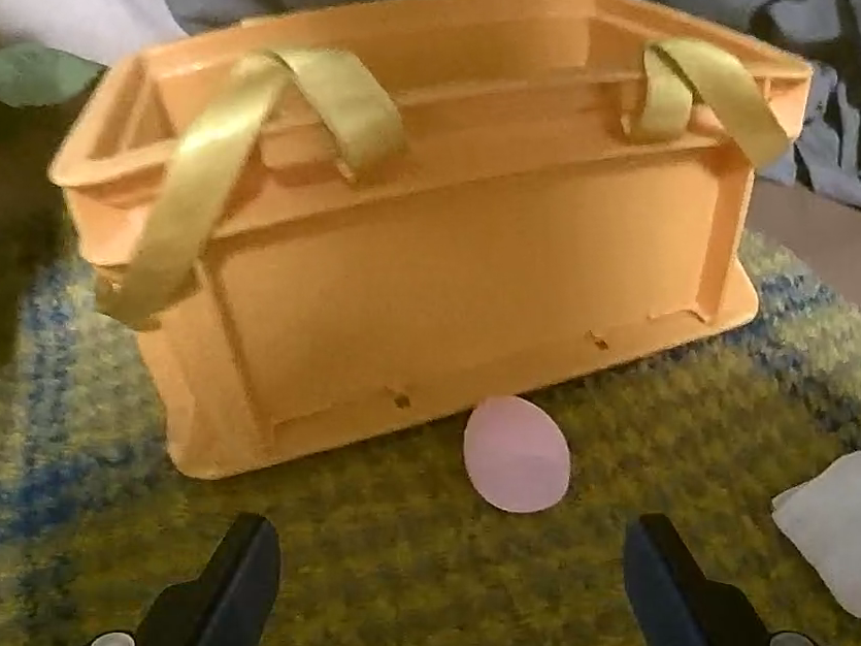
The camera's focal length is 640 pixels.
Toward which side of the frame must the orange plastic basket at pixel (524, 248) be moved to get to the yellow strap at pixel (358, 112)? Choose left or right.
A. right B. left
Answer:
B. left
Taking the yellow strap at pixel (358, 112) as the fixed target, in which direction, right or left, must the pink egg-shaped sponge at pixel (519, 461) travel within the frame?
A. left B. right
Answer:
A. left
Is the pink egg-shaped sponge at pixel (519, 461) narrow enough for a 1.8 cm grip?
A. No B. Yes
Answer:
A. No
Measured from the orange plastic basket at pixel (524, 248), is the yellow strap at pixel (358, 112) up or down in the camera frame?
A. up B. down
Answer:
A. up
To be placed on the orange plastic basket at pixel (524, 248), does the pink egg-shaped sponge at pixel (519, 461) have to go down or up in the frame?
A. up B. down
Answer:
A. up
